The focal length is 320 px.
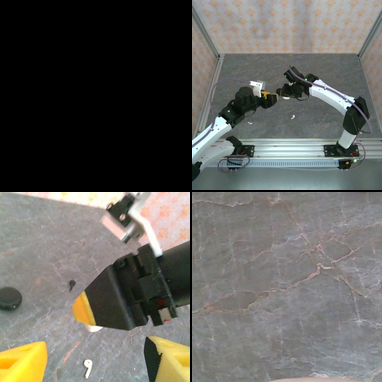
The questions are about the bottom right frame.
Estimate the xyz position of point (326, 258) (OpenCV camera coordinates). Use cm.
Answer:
(3.2, -2.2, 25.2)

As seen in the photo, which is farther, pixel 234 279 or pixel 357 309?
pixel 234 279

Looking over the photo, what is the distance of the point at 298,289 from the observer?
26.8 cm

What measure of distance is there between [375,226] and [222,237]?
5.56 inches

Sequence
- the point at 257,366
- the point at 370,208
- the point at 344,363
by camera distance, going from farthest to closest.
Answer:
the point at 257,366 > the point at 344,363 > the point at 370,208

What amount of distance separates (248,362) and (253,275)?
0.269 ft

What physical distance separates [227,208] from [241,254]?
4.3 centimetres

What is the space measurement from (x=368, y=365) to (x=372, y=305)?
4.8cm

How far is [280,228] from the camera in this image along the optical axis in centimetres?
27.0

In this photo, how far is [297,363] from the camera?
0.277 metres

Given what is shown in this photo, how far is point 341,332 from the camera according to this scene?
0.253 metres

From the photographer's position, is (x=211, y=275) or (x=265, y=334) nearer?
(x=265, y=334)

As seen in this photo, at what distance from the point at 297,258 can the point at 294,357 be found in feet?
0.281

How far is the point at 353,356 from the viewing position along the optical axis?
0.821 ft

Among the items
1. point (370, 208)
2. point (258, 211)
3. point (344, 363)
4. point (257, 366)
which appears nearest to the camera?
point (370, 208)

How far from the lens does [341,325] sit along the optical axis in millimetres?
252

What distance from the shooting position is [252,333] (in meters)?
0.296

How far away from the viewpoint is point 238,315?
0.991 feet

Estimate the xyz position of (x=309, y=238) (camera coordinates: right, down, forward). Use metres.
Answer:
(0.018, -0.039, 0.257)

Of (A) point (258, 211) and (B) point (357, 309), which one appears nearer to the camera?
(B) point (357, 309)

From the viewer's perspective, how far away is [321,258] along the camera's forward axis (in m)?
0.254

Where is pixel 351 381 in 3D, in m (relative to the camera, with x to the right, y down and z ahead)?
(0.017, 0.025, 0.083)

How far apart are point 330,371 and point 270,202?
150 millimetres
